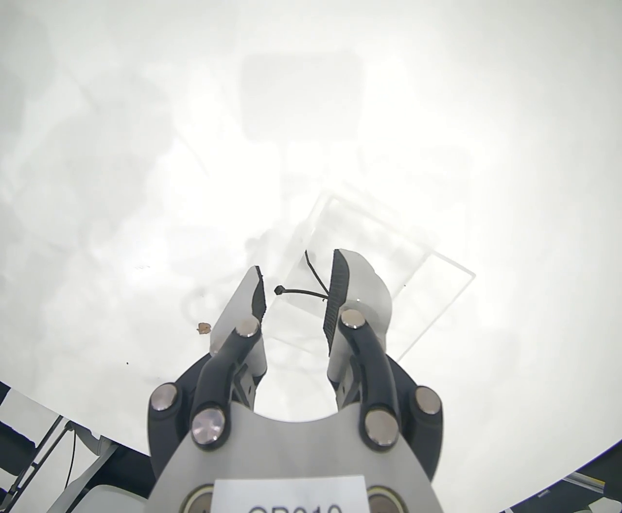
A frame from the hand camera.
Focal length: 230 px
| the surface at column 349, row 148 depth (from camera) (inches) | 6 |
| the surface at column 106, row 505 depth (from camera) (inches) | 15 |
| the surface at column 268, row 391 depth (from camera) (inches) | 9 |
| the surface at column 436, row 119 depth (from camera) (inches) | 5 |
